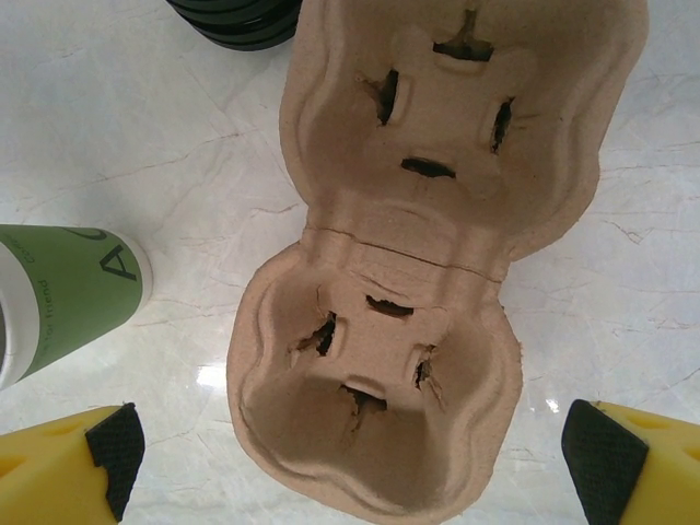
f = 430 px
If the arm is centered on the carrier near (416,219) and needs to be centered on the green cup near (67,296), does it move left or right in the camera view? Left
If the two objects switched spots, which would shift right in the camera's view, the carrier near (416,219) or the green cup near (67,296)? The green cup
